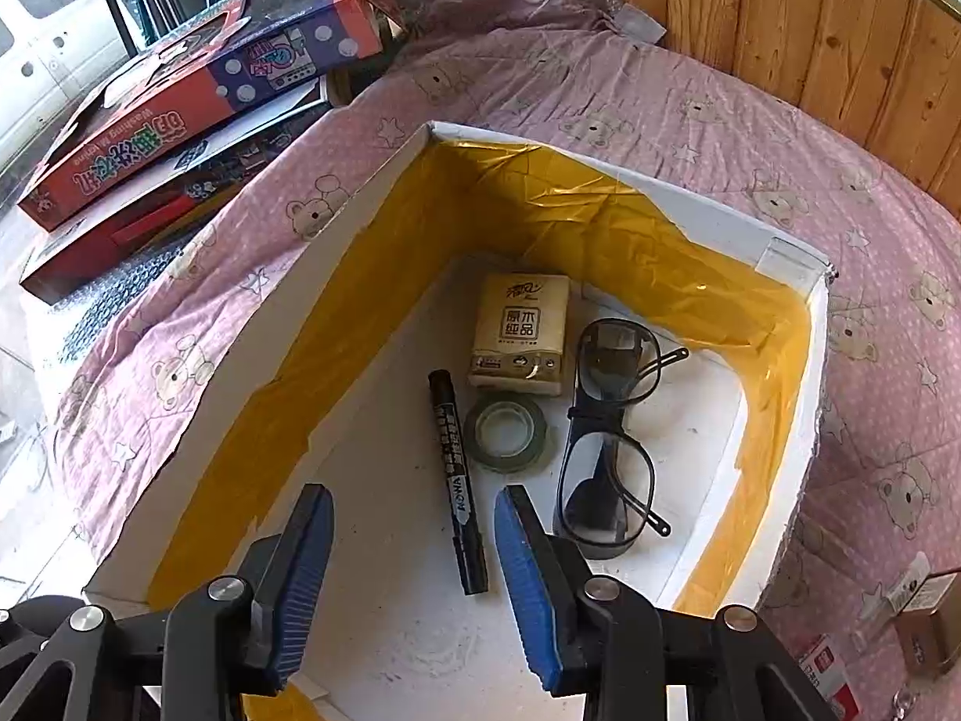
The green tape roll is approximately 48 mm in width.
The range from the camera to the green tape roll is 274 mm.
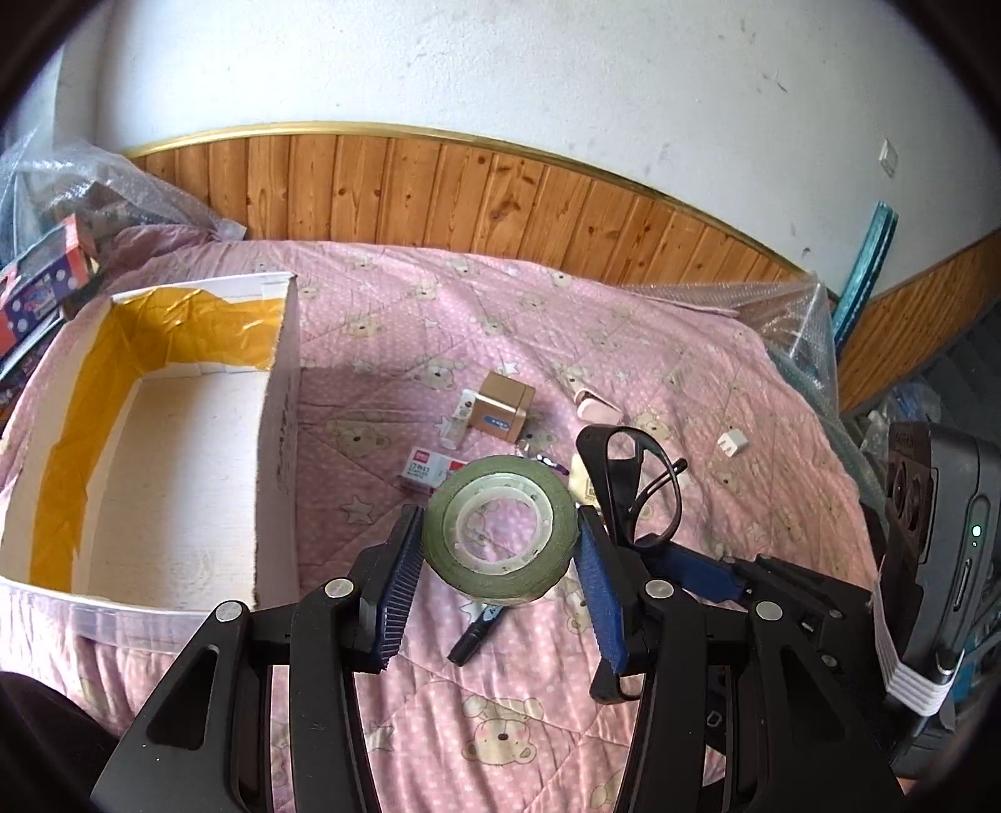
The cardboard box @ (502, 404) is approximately 51 mm in width.
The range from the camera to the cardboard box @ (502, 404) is 366 mm.
